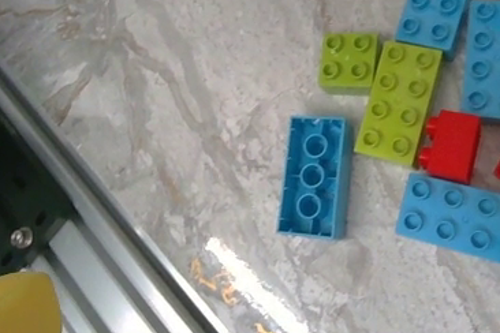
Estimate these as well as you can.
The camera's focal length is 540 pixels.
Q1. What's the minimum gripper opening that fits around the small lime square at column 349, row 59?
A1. 3.2 centimetres.

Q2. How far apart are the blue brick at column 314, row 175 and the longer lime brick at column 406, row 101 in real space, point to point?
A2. 6.4 centimetres.

